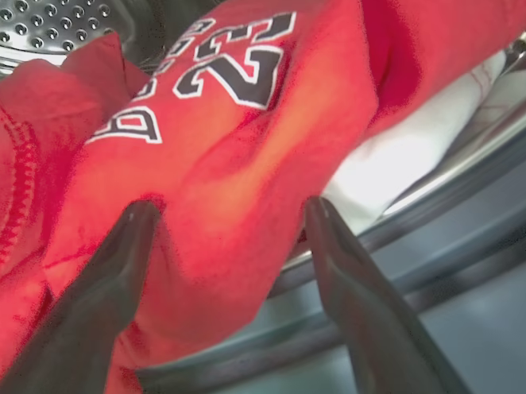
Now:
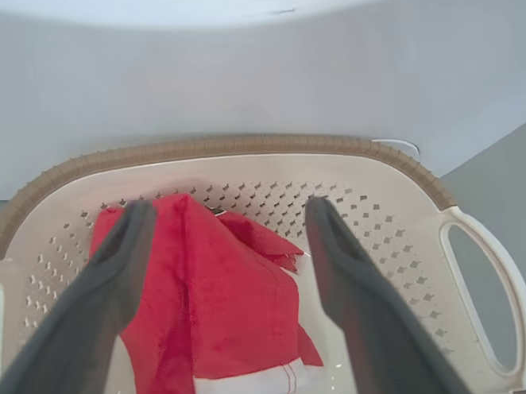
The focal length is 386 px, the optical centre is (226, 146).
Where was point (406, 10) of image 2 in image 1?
out of view
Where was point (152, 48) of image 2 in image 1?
out of view
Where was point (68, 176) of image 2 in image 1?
out of view
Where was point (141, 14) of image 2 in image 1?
out of view
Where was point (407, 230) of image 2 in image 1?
out of view
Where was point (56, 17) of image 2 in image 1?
out of view
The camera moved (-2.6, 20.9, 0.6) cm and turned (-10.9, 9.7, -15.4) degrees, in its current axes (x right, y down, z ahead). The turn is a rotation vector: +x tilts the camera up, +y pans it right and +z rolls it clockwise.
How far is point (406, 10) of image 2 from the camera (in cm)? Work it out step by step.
In image 1: out of view, so can't triangulate
Estimated depth ≈ 16.5 cm
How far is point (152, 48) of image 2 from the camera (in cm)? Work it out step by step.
In image 1: out of view, so can't triangulate
Estimated depth ≈ 17.2 cm
